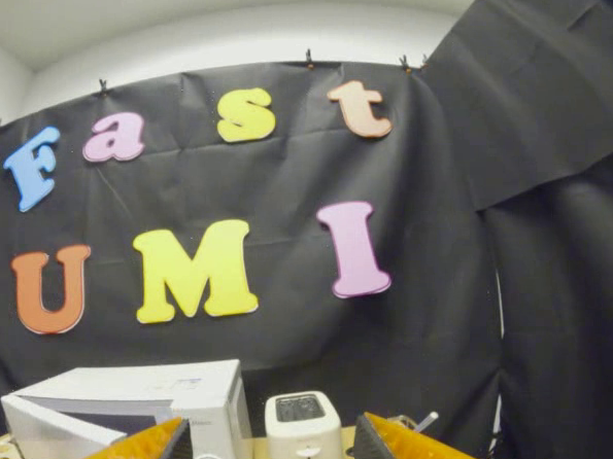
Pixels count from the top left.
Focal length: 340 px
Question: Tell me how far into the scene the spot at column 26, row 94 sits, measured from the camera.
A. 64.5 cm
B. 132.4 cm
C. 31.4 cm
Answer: B.

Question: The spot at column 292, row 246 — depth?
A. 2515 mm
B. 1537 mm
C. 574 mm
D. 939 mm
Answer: D.

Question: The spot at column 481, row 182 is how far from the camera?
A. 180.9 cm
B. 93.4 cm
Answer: B.

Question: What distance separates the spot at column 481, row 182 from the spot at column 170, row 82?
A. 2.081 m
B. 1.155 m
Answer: B.

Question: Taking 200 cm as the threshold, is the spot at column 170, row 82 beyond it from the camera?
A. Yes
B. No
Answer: B.

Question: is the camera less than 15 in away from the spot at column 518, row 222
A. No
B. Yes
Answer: A.

